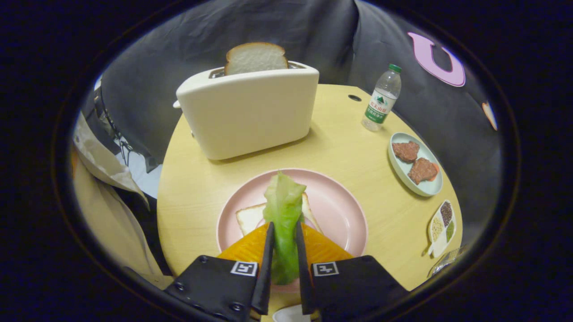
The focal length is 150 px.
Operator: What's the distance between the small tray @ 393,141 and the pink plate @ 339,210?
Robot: Around 0.258m
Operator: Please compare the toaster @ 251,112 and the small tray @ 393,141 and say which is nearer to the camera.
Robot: The toaster
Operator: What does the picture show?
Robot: A gripper holds a green leaf over bread on a plate, on a table with a toaster, a bottle and a dish of meat patties.
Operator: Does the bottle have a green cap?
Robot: Yes, it does.
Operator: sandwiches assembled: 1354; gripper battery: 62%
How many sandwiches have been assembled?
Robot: 1354 sandwiches have been assembled.
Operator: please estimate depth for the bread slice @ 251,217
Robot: Around 0.169m
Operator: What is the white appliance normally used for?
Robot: Toasting bread
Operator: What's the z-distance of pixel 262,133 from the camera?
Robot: Around 0.228m
